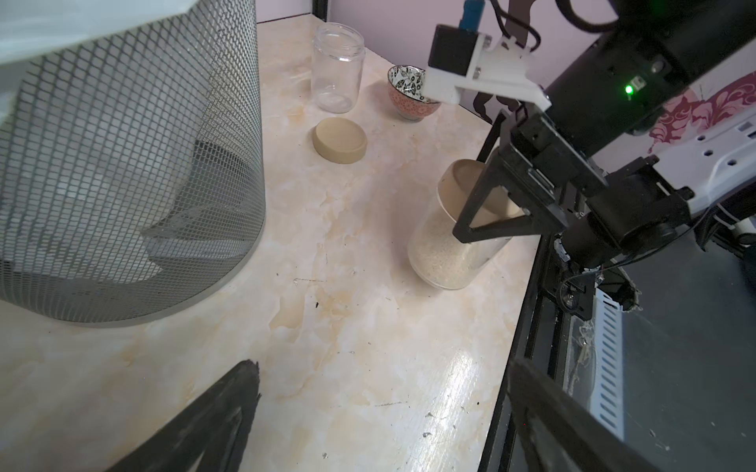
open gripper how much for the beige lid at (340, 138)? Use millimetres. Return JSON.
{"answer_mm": 80}
